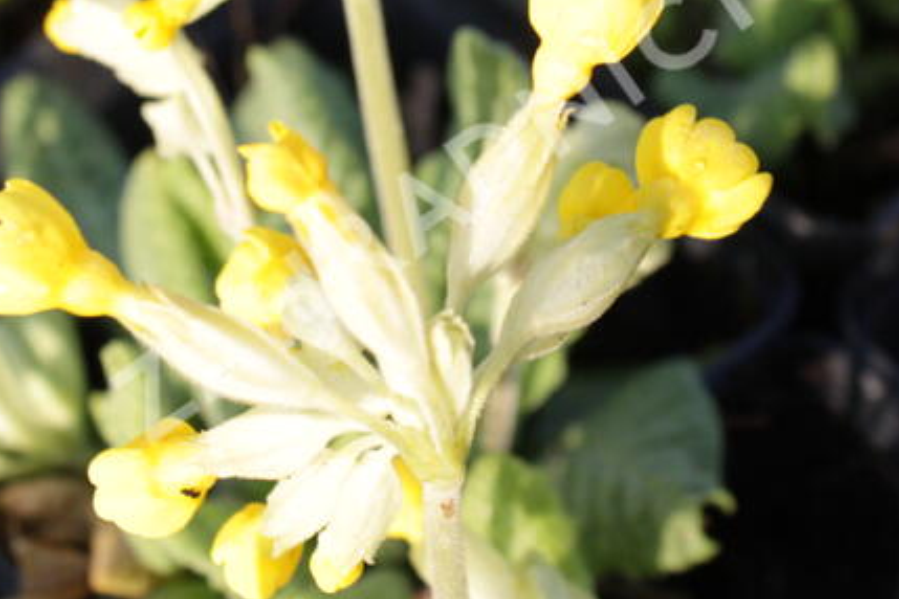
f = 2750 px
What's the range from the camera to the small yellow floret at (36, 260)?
About 23.2 centimetres
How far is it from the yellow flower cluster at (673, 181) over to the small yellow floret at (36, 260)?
About 5.4 centimetres
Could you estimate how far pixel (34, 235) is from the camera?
About 23.3 centimetres
